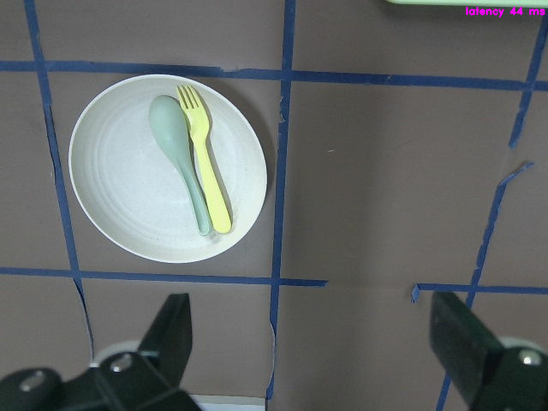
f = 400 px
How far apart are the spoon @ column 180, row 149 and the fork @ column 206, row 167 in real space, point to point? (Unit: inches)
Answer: roughly 1.2in
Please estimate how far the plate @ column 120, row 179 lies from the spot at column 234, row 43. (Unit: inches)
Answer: roughly 7.3in
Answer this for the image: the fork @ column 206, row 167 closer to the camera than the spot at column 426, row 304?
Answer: yes
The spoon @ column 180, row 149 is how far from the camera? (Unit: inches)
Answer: roughly 15.8in
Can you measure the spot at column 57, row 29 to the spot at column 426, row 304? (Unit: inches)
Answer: roughly 19.7in
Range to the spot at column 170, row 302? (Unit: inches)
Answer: roughly 5.3in
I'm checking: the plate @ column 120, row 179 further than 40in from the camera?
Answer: no
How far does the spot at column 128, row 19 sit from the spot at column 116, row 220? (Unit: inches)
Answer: roughly 8.0in
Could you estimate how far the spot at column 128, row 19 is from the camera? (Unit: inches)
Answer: roughly 14.7in
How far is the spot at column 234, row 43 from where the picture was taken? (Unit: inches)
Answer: roughly 15.0in
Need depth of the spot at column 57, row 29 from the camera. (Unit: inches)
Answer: roughly 14.8in
